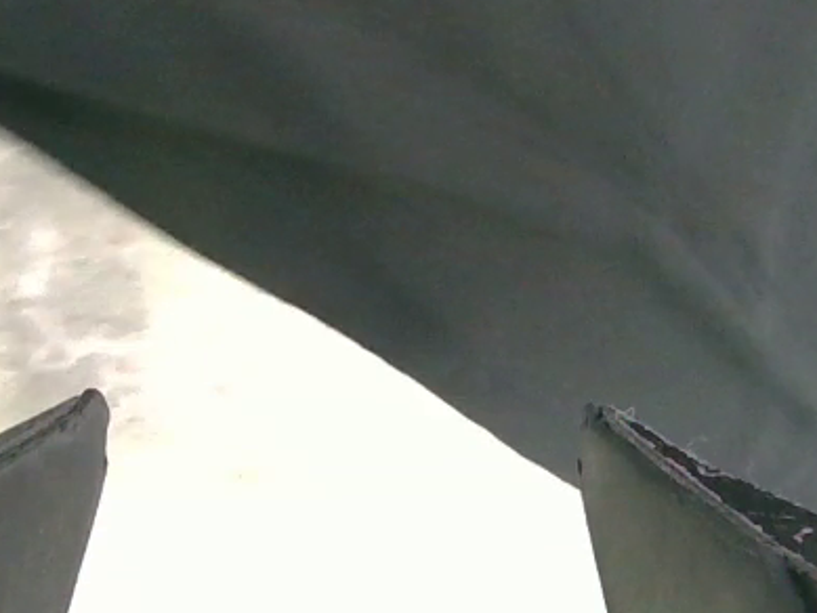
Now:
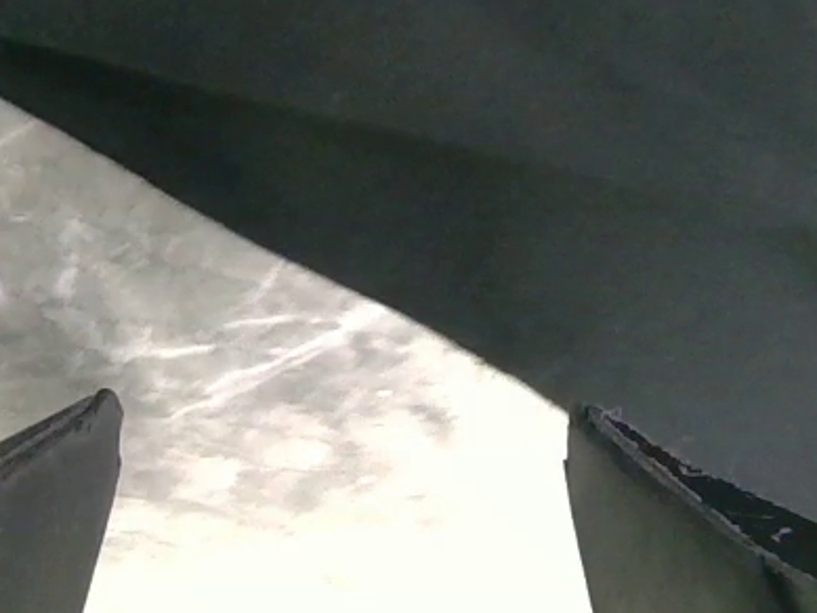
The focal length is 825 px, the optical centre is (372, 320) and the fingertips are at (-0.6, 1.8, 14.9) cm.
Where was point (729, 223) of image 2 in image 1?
[576, 240]
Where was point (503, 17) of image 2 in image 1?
[384, 68]
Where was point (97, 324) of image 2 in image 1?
[60, 321]
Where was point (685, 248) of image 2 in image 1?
[543, 261]
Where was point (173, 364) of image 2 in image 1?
[123, 358]
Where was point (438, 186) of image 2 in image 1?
[343, 208]
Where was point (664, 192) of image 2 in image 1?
[521, 212]
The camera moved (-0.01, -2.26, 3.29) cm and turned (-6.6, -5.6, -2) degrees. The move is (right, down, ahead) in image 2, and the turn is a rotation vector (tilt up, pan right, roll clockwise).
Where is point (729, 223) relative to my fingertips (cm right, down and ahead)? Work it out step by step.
In image 1: (576, 240)
Lens distortion: small
With the camera's turn undone = (576, 240) rotated by (6.6, 5.6, 2) degrees = (673, 148)
Shift in y = 148 − 223 = -75 px
Pixels from centre = 148 − 320 = -172 px
Depth = (focal length × move down − pixels from centre × move ahead) / shift = (825 × (-2.26) − (-172) × 3.29) / (-75) = (-1864.5 − (-565.88)) / (-75) = -1298.62 / (-75) = 17.3 cm
Right of the camera = (x − centre x) × depth / focal length = (729 − 372) × 17.3 / 825 = 7.5 cm
Down from the camera = (y − centre y) × depth / focal length = (223 − 320) × 17.3 / 825 = -2.0 cm
From the fingertips = (right, down, depth) − fingertips = (7.5, -2.0, 17.3) − (-0.6, 1.8, 14.9) = (8.1, -3.8, 2.4) cm
Between the fingers? no
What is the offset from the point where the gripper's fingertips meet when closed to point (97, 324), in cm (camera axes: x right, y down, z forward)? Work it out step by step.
In image 1: (60, 321)
Lens distortion: small
With the camera's turn undone = (60, 321) rotated by (6.6, 5.6, 2) degrees = (149, 218)
Shift in y = 218 − 324 = -106 px
Pixels from centre = 218 − 320 = -102 px
Depth = (focal length × move down − pixels from centre × move ahead) / shift = (825 × (-2.26) − (-102) × 3.29) / (-106) = (-1864.5 − (-335.58)) / (-106) = -1528.92 / (-106) = 14.4 cm
Right of the camera = (x − centre x) × depth / focal length = (97 − 372) × 14.4 / 825 = -4.8 cm
Down from the camera = (y − centre y) × depth / focal length = (324 − 320) × 14.4 / 825 = 0.1 cm
From the fingertips = (right, down, depth) − fingertips = (-4.8, 0.1, 14.4) − (-0.6, 1.8, 14.9) = (-4.2, -1.7, -0.5) cm
Between the fingers? maybe
